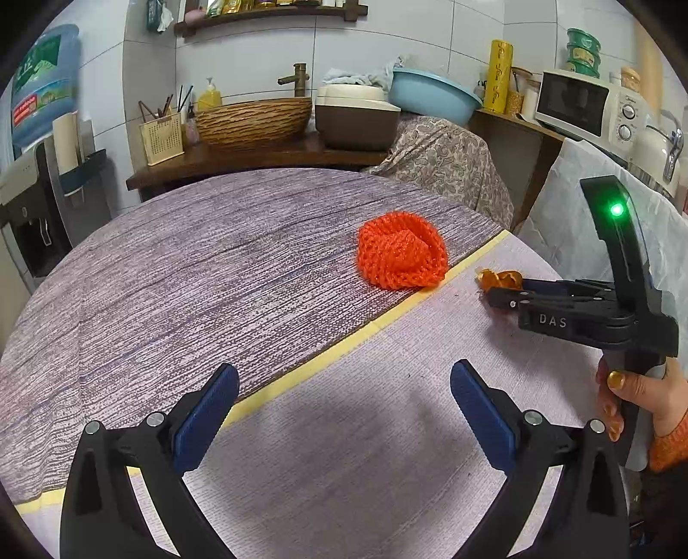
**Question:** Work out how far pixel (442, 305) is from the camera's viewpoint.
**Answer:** 23.0 cm

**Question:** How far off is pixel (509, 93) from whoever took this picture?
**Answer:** 71.5 cm

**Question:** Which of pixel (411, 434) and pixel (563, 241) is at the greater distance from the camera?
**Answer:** pixel (563, 241)

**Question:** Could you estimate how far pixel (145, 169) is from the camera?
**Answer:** 62.0 cm

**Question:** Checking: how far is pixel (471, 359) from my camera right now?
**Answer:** 18.7 cm

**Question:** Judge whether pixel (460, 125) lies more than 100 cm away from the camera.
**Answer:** nope

